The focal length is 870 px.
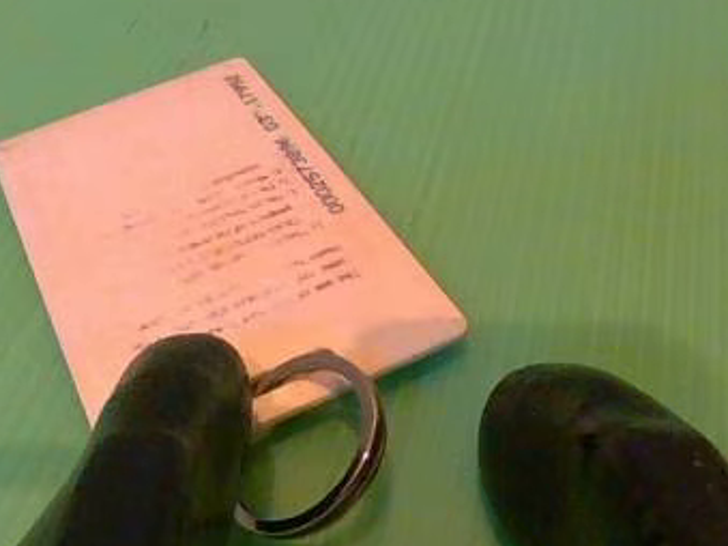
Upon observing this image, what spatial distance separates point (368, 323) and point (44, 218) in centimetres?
6.1

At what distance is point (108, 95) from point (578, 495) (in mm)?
129

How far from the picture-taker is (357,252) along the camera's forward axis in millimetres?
129

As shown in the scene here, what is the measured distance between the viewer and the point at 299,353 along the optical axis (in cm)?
11.9

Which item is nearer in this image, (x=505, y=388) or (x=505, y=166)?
(x=505, y=388)

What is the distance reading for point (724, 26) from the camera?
176 millimetres

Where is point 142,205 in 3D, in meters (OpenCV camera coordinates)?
(-0.036, -0.011, 0.141)

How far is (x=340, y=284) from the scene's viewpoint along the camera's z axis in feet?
0.409

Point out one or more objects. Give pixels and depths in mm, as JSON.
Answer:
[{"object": "white tag", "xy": [213, 226], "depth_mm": 136}]

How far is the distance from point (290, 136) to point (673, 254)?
65 millimetres

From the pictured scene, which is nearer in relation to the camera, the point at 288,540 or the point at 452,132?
the point at 288,540

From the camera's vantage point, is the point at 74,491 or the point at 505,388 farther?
the point at 505,388

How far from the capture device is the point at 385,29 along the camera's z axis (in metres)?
0.186

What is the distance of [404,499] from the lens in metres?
0.109

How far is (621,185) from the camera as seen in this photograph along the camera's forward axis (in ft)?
0.489

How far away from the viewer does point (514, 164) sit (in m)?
0.155

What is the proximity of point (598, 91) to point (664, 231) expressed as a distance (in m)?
0.037

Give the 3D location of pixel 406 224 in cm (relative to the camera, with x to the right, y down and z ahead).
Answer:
(0.7, -0.8, 14.6)
